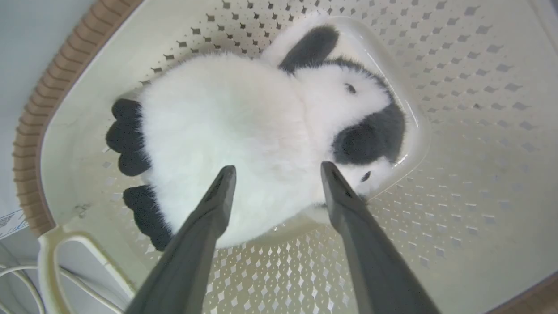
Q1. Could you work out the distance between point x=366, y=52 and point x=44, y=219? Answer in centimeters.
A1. 29.0 centimeters

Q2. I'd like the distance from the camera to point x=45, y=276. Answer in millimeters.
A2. 122 millimeters

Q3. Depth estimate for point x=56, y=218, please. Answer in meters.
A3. 0.141 meters

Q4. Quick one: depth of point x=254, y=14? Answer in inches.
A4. 7.8 inches

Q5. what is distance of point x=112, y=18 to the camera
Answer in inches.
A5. 5.5 inches

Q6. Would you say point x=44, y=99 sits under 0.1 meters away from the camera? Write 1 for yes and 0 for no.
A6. 0

